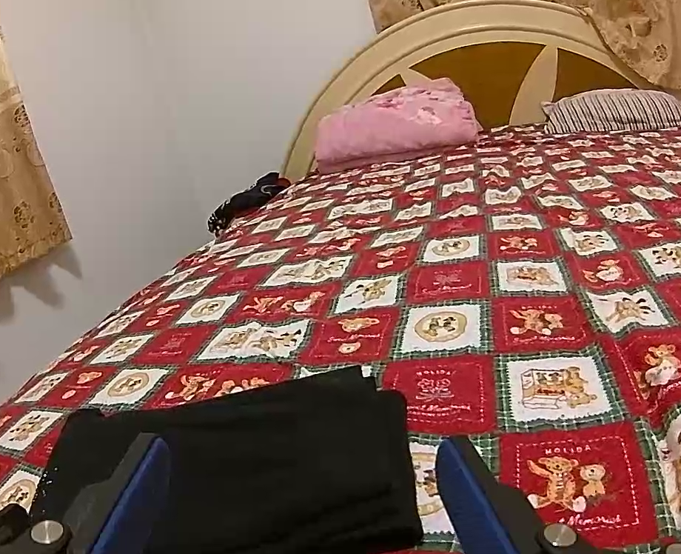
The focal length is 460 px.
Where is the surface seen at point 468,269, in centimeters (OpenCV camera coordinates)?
(14.9, -1.0, 51.5)

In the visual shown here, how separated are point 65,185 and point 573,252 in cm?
164.2

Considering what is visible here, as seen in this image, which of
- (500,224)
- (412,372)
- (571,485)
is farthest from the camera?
(500,224)

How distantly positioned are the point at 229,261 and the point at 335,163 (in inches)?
32.58

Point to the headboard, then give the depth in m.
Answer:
(488, 31), 1.551 m

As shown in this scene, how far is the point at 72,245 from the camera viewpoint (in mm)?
1467

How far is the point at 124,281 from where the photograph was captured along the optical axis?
1691mm

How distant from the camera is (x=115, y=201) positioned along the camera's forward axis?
1.691 metres

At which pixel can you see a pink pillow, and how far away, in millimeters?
(396, 121), 1469 millimeters

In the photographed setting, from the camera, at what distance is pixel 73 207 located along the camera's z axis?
1491mm

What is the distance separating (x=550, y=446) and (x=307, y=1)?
2.026 metres

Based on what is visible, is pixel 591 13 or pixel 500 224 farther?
pixel 591 13

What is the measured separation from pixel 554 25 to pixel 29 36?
2023mm

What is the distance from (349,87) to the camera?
181.7 centimetres

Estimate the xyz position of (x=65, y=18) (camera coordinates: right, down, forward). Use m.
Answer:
(-1.116, -1.136, 1.441)

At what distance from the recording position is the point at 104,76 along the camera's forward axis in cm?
165.7

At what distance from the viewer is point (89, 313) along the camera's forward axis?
4.950 feet

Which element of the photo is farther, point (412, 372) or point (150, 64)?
point (150, 64)

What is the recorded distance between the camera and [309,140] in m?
1.963
